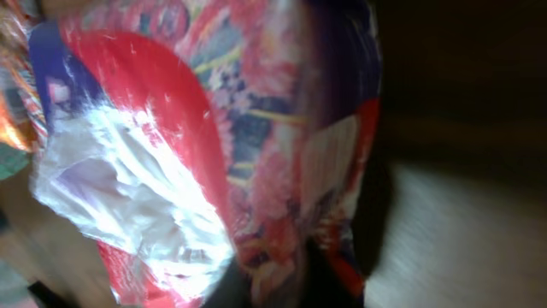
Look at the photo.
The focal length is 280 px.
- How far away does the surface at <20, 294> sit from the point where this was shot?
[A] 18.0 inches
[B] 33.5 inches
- B
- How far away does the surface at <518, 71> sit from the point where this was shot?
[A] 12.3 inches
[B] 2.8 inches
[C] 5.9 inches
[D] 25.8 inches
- B
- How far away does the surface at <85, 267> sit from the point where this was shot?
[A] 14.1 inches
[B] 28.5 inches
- A
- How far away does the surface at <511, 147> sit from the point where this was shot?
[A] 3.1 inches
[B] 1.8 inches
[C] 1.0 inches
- A
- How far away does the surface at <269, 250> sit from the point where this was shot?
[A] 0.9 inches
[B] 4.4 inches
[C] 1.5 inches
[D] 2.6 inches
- D
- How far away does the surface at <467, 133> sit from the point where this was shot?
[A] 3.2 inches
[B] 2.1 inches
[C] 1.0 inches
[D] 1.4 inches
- A
